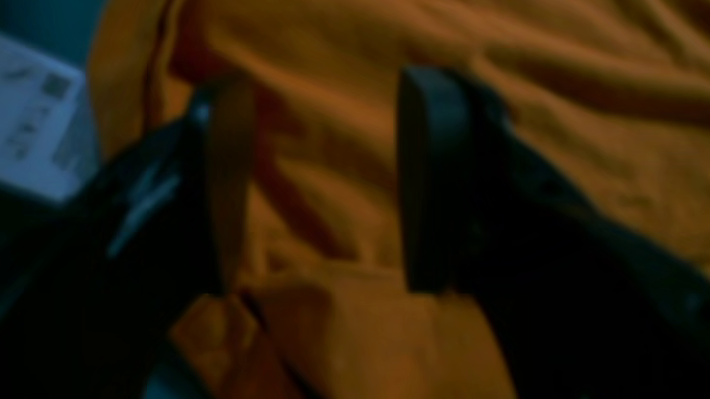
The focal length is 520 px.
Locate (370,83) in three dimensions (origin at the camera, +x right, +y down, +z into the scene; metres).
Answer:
(0.007, -0.052, 0.230)

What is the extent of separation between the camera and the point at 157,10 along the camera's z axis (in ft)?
0.47

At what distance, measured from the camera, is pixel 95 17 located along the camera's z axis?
0.20 meters

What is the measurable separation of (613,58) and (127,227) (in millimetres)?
284

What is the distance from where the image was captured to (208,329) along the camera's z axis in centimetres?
19.9

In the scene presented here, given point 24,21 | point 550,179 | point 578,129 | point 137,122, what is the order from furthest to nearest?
point 578,129
point 24,21
point 137,122
point 550,179

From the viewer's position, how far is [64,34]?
7.49 inches

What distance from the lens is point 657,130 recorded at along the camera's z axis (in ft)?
0.96

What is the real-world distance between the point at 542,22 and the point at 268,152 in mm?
162

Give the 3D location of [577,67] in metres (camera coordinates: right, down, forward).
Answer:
(0.117, -0.070, 0.272)

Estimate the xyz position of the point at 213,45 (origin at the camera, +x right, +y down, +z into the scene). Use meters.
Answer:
(-0.056, -0.061, 0.200)

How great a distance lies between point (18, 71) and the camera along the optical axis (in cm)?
16.7

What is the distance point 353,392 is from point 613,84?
211mm

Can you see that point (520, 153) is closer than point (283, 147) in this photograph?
Yes

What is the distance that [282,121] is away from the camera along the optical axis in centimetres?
21.5

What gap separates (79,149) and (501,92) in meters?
0.19

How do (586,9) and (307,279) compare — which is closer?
(307,279)

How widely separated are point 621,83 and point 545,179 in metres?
0.24

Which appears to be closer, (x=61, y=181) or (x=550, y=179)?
(x=550, y=179)

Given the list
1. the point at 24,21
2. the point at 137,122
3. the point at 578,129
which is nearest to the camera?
the point at 137,122

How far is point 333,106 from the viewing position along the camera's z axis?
222 mm

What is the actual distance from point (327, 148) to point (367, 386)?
0.10 metres

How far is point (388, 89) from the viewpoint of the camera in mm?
233
